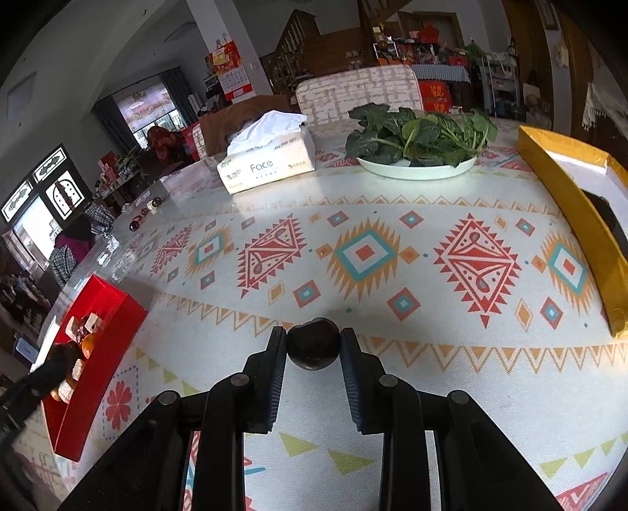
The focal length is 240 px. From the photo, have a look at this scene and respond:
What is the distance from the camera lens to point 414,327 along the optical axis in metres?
0.134

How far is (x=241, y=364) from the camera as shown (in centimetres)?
15.4

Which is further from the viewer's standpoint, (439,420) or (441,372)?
(441,372)

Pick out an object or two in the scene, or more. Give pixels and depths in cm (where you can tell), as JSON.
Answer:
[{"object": "yellow box", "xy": [572, 217]}, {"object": "red tray", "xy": [98, 346]}, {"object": "tissue pack", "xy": [271, 161], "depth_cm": 30.8}]

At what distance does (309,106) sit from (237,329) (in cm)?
77.9

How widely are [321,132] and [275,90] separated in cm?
275.5

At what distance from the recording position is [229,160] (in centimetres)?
31.5

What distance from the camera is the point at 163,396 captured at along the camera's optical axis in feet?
0.204

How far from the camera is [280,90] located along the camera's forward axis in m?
2.458

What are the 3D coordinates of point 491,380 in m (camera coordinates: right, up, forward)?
(0.100, -0.060, 0.095)

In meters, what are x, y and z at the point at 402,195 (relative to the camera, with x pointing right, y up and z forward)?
(0.095, 0.077, 0.225)

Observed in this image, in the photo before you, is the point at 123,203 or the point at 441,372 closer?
the point at 441,372

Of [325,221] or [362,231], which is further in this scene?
[325,221]

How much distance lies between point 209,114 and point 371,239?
3.105 meters

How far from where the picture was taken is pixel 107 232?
0.611 meters

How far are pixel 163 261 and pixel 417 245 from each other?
31.6 centimetres

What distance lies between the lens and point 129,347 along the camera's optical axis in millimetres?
201

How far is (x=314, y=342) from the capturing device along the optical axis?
115 mm
